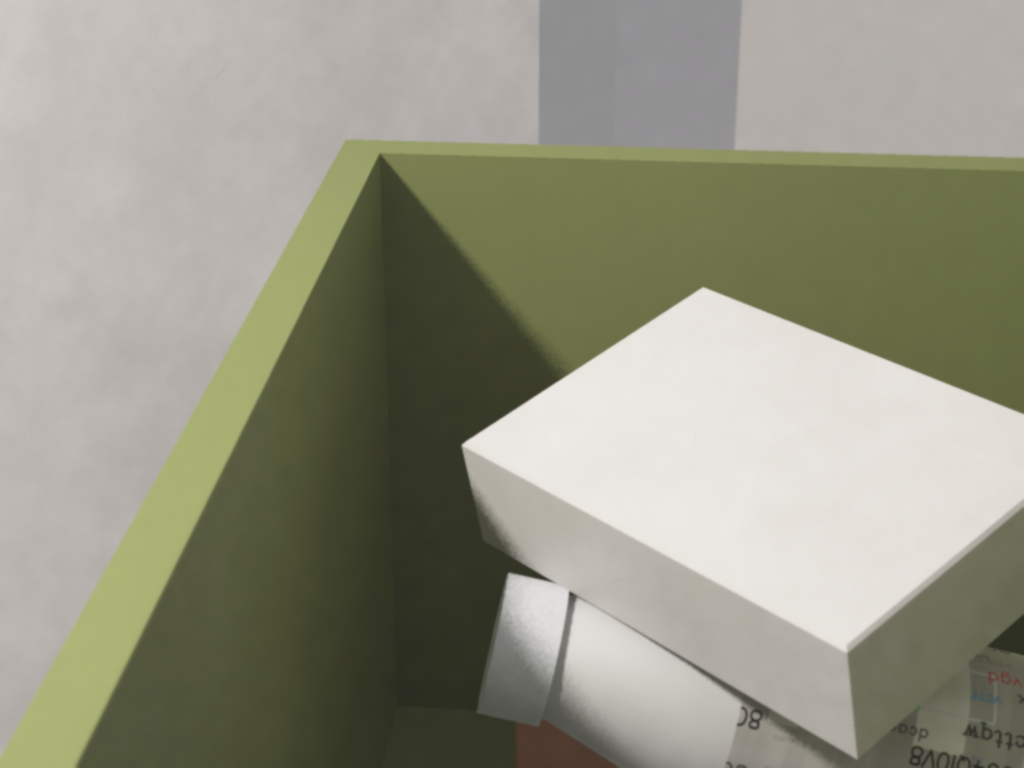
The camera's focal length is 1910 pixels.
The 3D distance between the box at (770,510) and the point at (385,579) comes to 17.7 centimeters.
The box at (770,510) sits 36.6 centimeters from the camera.
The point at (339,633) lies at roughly 44.8 centimeters from the camera.
